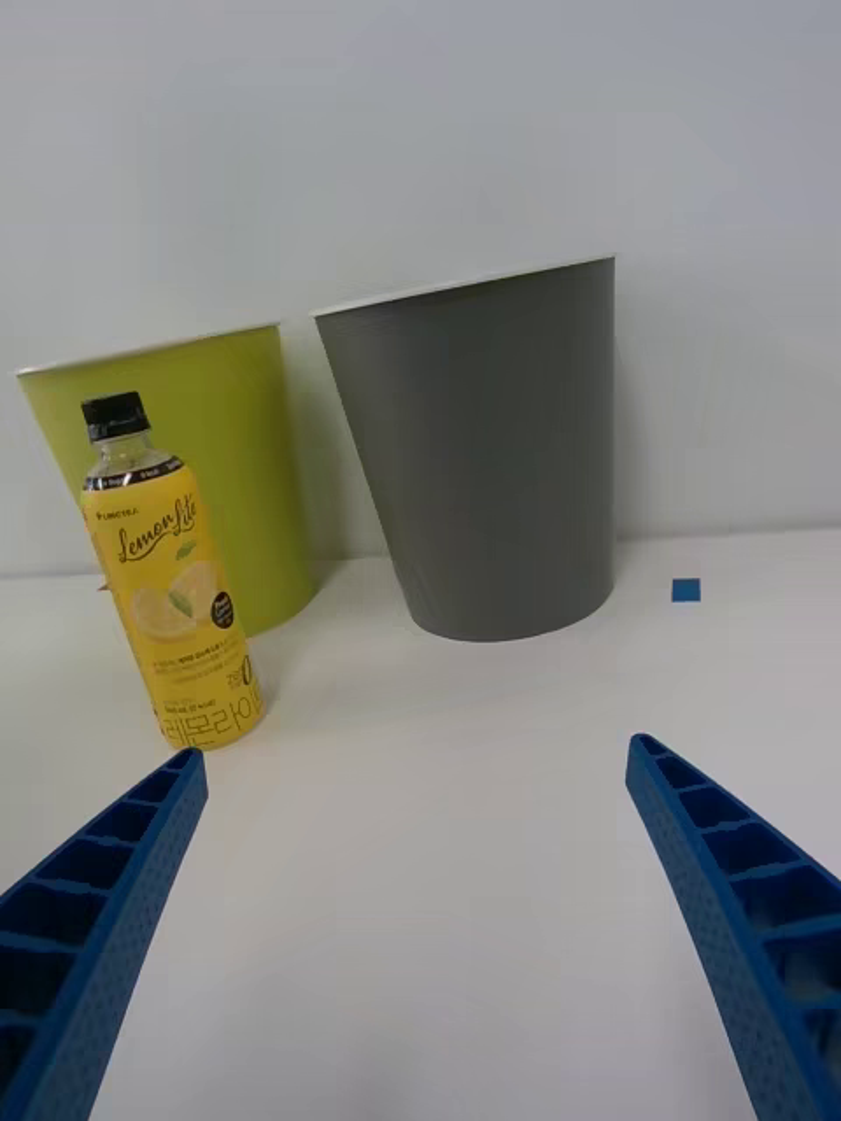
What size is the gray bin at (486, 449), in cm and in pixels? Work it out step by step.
Physical size ≈ 22.6 cm
Edges: (463, 286), (528, 634)
Apparent size = √((528 - 463)² + (634 - 286)²) = 354 px
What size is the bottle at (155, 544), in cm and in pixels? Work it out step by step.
Physical size ≈ 20.6 cm
Edges: (106, 396), (222, 745)
Apparent size = √((222 - 106)² + (745 - 396)²) = 368 px
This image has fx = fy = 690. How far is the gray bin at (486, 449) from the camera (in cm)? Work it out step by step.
Depth = focal length · physical size / apparent size = 690 · 22.6 / 354 = 44.1 cm
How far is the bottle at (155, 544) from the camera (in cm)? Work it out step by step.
Depth = focal length · physical size / apparent size = 690 · 20.6 / 368 = 38.6 cm
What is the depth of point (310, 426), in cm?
63.5
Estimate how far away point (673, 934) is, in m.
0.245
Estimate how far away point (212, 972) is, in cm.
26.5
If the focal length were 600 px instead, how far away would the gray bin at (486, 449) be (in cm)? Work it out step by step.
Depth = focal length · physical size / apparent size = 600 · 22.6 / 354 = 38.3 cm
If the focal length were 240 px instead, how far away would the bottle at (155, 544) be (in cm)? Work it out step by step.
Depth = focal length · physical size / apparent size = 240 · 20.6 / 368 = 13.4 cm
